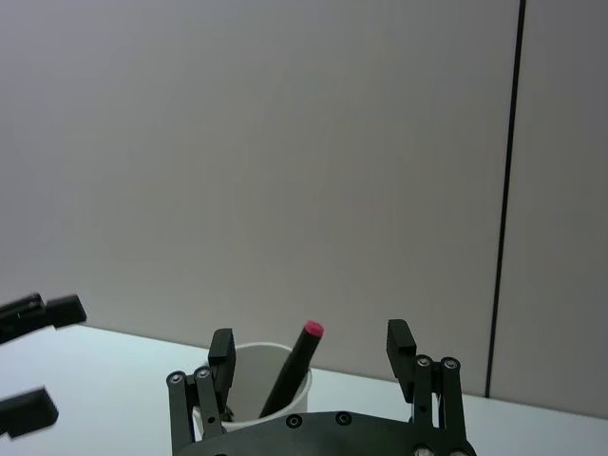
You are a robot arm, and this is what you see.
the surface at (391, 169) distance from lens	0.335 m
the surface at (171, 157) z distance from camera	0.413 m
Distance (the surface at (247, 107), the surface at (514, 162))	0.242 m
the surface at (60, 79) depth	0.429 m
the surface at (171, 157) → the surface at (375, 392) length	0.336 m
